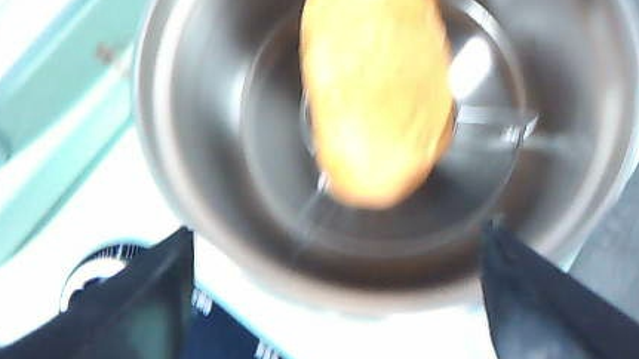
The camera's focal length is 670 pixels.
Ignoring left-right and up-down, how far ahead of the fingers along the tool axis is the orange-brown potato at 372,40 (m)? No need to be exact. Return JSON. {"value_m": 0.10}
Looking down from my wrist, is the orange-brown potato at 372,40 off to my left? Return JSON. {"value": false}
